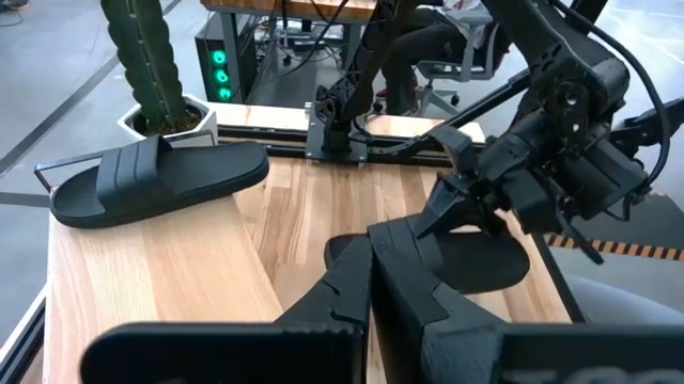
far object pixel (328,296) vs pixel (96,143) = Pixel (96,143).
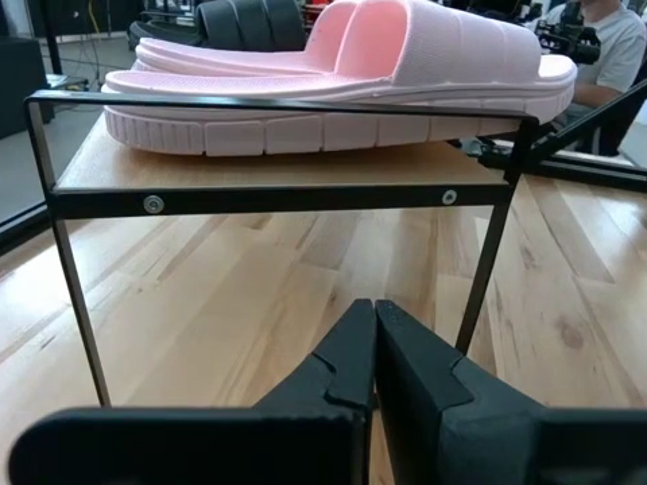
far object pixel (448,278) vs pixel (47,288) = Pixel (448,278).
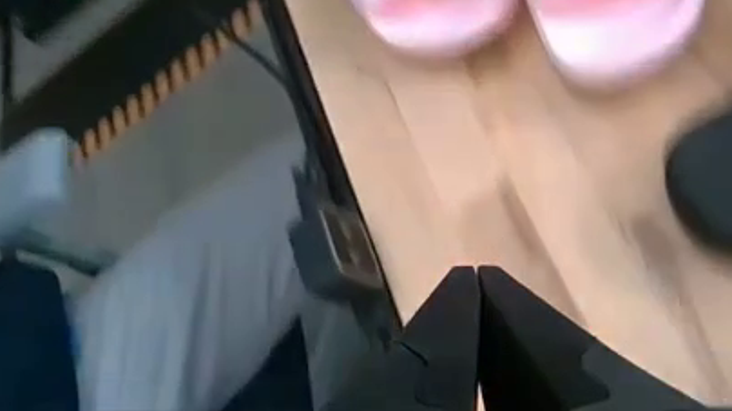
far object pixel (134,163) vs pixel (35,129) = Pixel (35,129).
